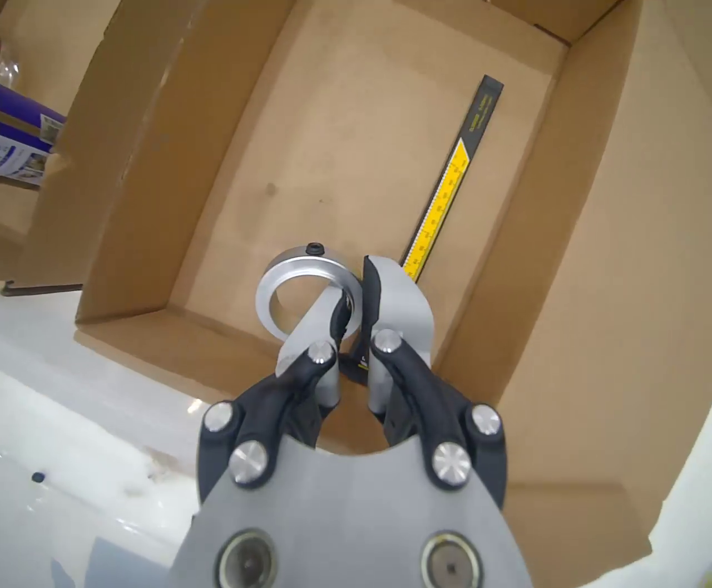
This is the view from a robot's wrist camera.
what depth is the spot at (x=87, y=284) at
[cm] 12.3 centimetres
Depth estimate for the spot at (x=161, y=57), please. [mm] 153 millimetres
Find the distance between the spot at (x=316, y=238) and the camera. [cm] 18.8 centimetres
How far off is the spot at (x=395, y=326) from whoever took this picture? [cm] 9.6 centimetres
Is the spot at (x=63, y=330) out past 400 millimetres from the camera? nope
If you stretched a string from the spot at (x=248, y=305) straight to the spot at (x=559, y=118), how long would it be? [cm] 24.8 centimetres
